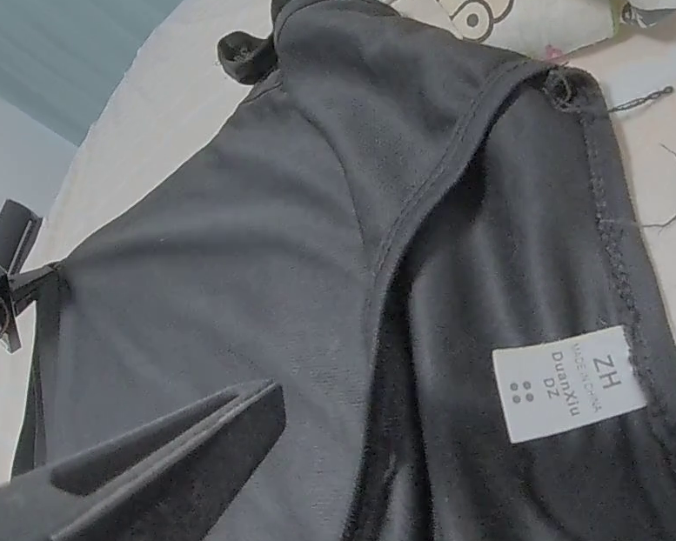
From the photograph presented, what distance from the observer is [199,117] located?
0.421 m

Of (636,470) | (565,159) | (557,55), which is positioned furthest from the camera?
(557,55)

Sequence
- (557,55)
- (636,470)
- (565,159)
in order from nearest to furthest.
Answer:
1. (636,470)
2. (565,159)
3. (557,55)

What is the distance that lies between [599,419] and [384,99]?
126 mm

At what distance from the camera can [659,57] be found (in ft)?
0.338

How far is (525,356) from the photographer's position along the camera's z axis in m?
0.108

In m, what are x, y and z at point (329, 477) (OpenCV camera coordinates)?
(-0.005, 0.067, 0.147)

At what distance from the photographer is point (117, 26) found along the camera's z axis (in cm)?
171.5

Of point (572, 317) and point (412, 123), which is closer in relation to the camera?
point (572, 317)

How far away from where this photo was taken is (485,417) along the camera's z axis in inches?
4.34

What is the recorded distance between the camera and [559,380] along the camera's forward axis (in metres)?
0.101

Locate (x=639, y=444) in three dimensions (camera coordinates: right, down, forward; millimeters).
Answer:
(62, 42, 84)

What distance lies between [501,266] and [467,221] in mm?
17

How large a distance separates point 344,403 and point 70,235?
2.286ft

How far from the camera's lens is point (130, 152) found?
23.84 inches

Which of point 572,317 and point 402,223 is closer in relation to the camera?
point 572,317

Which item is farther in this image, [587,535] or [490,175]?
[490,175]

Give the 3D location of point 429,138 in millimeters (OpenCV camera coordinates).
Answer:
(28, -41, 135)

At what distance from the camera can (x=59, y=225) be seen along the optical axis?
0.856 metres

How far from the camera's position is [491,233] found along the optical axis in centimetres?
12.2

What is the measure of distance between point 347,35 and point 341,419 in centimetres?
14.7

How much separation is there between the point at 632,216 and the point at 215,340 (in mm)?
182

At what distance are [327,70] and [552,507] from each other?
0.600 feet
